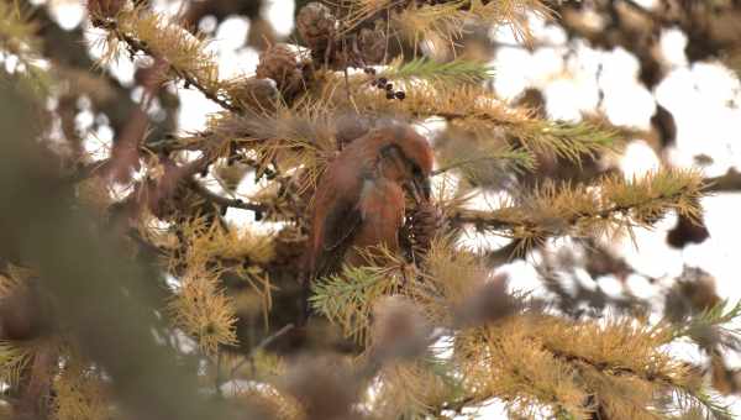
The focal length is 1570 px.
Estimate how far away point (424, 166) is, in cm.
98.8
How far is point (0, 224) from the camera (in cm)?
55.1
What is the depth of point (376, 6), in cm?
90.2
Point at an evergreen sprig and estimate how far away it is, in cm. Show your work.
Location: (439, 71)
Opposite edges: (383, 71), (493, 72)
Size in the image = √((493 - 383)² + (72 - 71)²) = 110 px
Physical size ≈ 6.6 cm
Depth = focal length · physical size / size in the image = 1570 · 6.6 / 110 = 94.2 cm
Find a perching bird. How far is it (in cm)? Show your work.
Location: (366, 197)
Opposite edges: (306, 285), (414, 131)
Size in the image = √((414 - 306)² + (285 - 131)²) = 188 px
Physical size ≈ 11.9 cm
Depth = focal length · physical size / size in the image = 1570 · 11.9 / 188 = 99.4 cm
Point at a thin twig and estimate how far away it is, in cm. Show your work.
Location: (225, 199)
Opposite edges: (190, 184), (266, 210)
Size in the image = √((266 - 190)² + (210 - 184)²) = 80 px
Physical size ≈ 5.4 cm
Depth = focal length · physical size / size in the image = 1570 · 5.4 / 80 = 106.0 cm
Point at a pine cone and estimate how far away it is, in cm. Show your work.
Location: (282, 69)
Opposite edges: (266, 50), (299, 90)
Size in the image = √((299 - 266)² + (90 - 50)²) = 52 px
Physical size ≈ 3.3 cm
Depth = focal length · physical size / size in the image = 1570 · 3.3 / 52 = 99.6 cm
